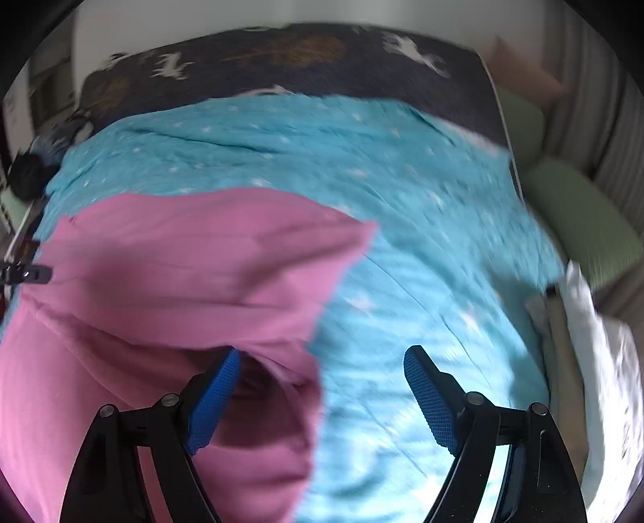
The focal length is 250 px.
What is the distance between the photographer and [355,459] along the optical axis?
98 mm

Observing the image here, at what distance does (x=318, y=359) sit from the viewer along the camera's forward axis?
0.132 metres

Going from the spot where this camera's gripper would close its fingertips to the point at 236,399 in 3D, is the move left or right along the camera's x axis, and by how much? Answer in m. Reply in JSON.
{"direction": "left", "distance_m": 0.046}

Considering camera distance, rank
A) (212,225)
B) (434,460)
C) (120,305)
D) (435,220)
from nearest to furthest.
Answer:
(434,460)
(120,305)
(212,225)
(435,220)

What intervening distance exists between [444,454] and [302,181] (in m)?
0.286

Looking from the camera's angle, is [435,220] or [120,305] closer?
[120,305]

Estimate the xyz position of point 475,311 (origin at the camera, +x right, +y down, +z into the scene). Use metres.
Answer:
(0.122, 0.023, 0.171)

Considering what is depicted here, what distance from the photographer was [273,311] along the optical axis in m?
0.139

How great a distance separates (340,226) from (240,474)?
0.590 feet

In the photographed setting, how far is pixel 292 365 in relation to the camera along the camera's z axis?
0.405 ft

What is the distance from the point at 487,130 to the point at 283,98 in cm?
59.9

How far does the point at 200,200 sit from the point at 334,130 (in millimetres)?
396

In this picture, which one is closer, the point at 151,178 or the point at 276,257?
the point at 276,257

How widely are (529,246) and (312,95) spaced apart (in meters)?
0.627

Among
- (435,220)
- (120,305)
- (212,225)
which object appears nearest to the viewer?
(120,305)

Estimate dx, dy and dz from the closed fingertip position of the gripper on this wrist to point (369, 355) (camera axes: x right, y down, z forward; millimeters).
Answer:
(25, 6, 8)

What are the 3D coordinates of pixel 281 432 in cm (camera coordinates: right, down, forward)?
(-2.0, 6.9, 9.9)

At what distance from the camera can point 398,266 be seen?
190 millimetres

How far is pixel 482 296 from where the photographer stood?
0.576 feet

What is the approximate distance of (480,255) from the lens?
0.792 ft

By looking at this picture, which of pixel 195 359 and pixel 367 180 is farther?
pixel 367 180

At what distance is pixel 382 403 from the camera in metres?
0.120

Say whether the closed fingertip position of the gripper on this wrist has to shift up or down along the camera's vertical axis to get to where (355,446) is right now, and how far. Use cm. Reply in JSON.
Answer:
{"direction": "down", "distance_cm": 4.5}

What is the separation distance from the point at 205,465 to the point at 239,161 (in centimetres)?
47.0

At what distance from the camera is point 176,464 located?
0.138ft

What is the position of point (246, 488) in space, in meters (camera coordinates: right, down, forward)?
(-0.035, 0.094, 0.079)

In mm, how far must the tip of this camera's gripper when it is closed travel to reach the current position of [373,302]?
52
